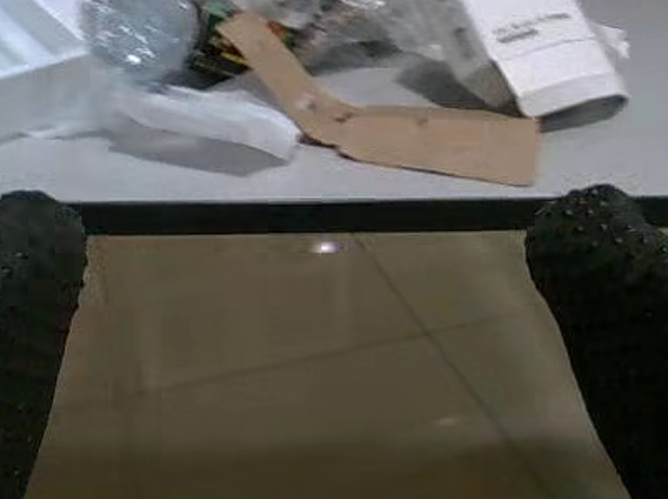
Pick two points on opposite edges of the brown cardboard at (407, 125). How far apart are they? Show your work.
Real size ≈ 13.3 cm
Opposite edges: (250, 66), (535, 174)
Apparent size = sqrt((535 - 250)^2 + (174 - 66)^2) = 305 px
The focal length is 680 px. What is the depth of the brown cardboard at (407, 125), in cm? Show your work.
Distance from the camera = focal length * real size / apparent size = 680 * 13.3 / 305 = 29.7 cm
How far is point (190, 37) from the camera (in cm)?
32.2
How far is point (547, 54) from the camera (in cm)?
32.8
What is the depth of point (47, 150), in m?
0.29
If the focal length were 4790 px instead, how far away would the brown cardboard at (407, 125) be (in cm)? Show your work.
Distance from the camera = focal length * real size / apparent size = 4790 * 13.3 / 305 = 208.9 cm
